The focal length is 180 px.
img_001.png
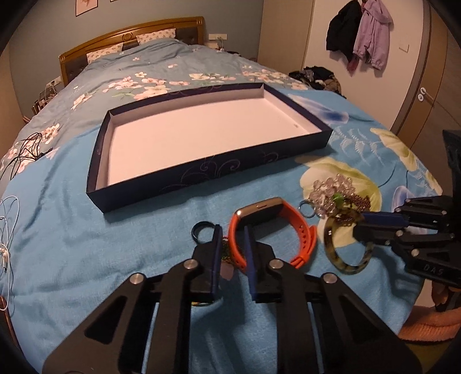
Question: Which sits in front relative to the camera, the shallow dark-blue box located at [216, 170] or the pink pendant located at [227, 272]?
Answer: The pink pendant

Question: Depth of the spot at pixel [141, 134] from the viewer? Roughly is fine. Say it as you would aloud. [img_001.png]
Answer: Twenty-two centimetres

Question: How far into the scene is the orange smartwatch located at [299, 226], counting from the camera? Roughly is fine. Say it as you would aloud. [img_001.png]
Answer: Fourteen centimetres

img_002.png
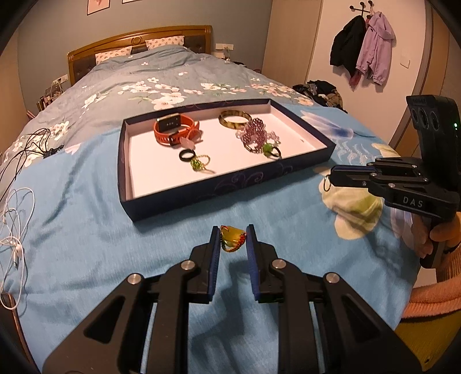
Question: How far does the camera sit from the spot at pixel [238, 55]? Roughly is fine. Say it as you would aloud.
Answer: Two hundred one centimetres

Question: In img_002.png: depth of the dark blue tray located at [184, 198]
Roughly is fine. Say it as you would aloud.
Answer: Seventeen centimetres

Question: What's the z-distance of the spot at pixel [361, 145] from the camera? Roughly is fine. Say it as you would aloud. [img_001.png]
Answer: Twenty-five centimetres

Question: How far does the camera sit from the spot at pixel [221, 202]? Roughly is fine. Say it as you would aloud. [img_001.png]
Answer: Sixteen centimetres

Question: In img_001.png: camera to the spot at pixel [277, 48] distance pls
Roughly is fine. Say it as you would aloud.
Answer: One hundred seventy-two centimetres

